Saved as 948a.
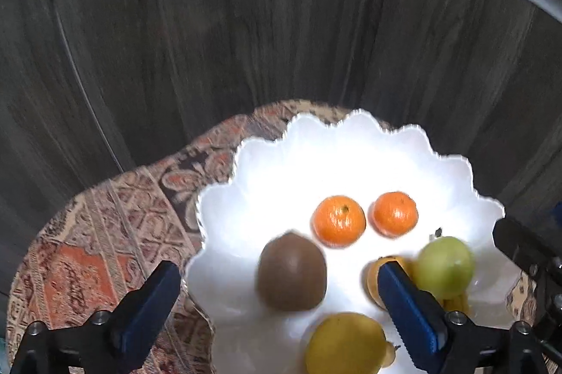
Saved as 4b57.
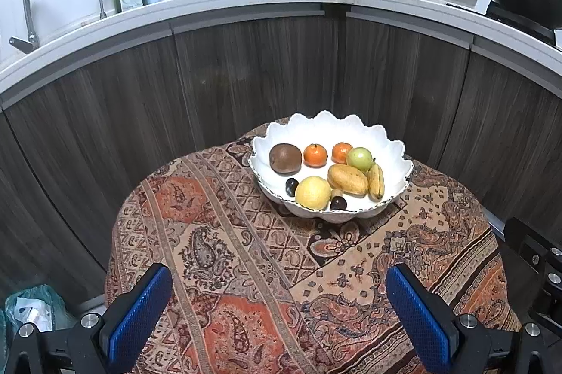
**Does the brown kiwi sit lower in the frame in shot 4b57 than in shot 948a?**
No

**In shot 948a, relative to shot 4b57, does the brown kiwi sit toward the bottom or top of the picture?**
Bottom

